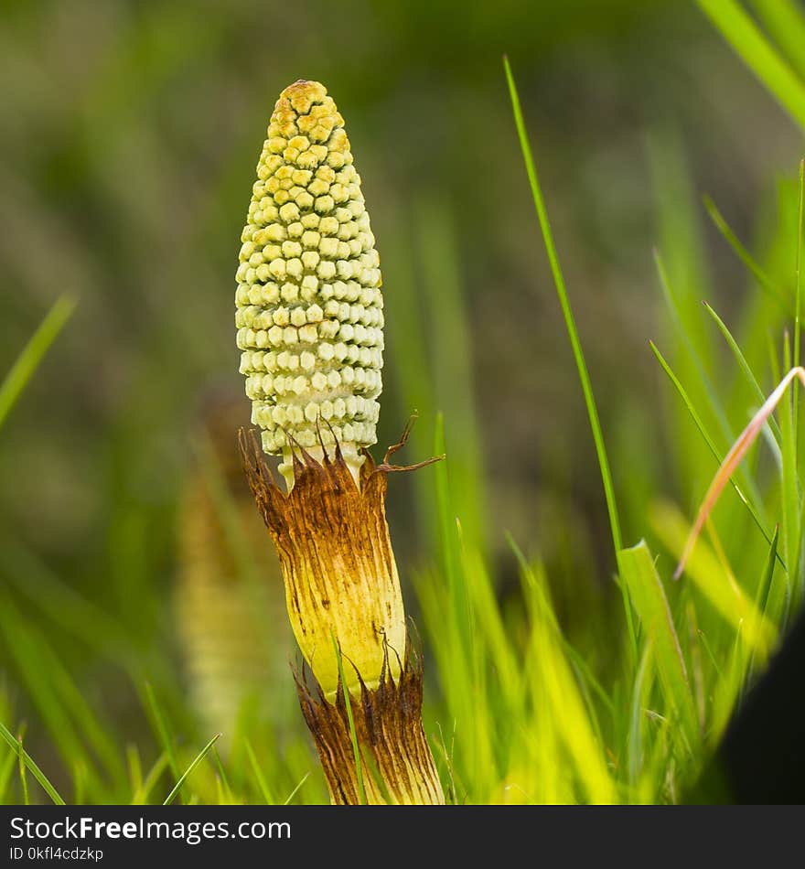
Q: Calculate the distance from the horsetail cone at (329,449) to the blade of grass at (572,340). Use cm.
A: About 4.7 cm.
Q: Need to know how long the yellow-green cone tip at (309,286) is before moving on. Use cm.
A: About 6.3 cm.
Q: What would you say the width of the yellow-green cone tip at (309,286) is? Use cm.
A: About 2.2 cm.
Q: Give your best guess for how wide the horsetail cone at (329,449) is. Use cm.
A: About 2.5 cm.
